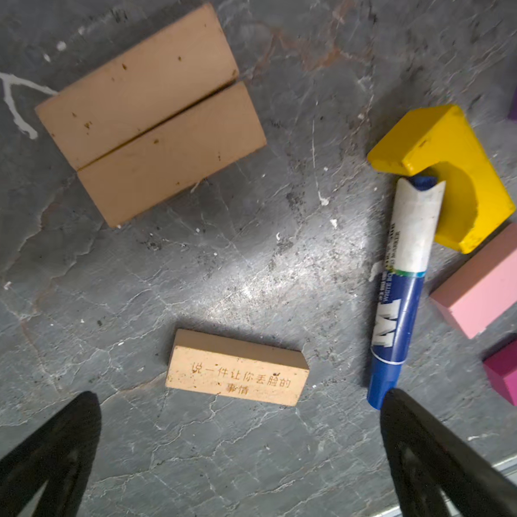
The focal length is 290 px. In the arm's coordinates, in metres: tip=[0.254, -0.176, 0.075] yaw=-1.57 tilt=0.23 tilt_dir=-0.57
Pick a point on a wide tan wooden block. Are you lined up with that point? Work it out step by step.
Wide tan wooden block: at (217, 365)
Spot straight below the gripper: (222, 309)
Offset right in the image ≈ -0.004 m
Offset up in the image ≈ -0.023 m
Image right, in the arm's axes = (cos(yaw), sin(yaw)) = (cos(-1.57), sin(-1.57)) = (0.001, -1.000)
Image up, in the arm's axes = (-sin(yaw), cos(yaw)) = (1.000, 0.001)
Move = offset right × image right + offset up × image up = -0.004 × (0.001, -1.000) + (-0.023) × (1.000, 0.001) = (-0.023, 0.004) m
New position = tip + move = (0.254, -0.176) + (-0.023, 0.004) = (0.231, -0.172) m
Distance to move = √((-0.023)² + 0.004²) = 0.023 m
Lined up (within 0.02 m)? 0.023 ≥ 0.02, so no
